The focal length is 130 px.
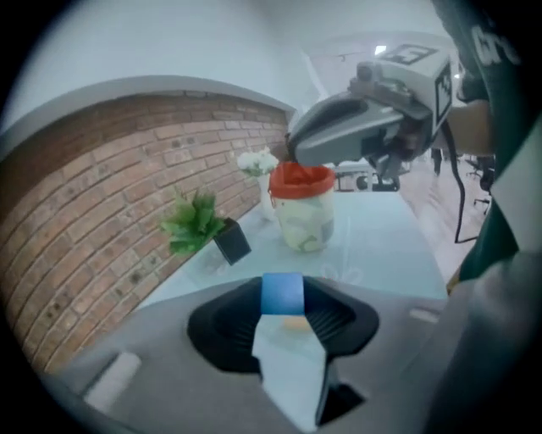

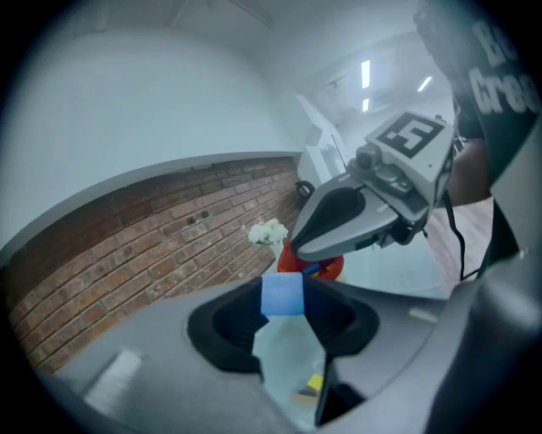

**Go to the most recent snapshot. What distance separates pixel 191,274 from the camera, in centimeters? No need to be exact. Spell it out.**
forty-six centimetres

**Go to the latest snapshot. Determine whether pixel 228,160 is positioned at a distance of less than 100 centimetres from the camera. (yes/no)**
yes

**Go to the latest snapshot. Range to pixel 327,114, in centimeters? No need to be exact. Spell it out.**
three hundred thirty-five centimetres

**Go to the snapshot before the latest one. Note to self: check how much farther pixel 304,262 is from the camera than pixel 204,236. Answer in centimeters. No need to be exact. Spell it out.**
nine centimetres

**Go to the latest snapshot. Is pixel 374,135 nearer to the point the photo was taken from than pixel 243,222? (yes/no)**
yes

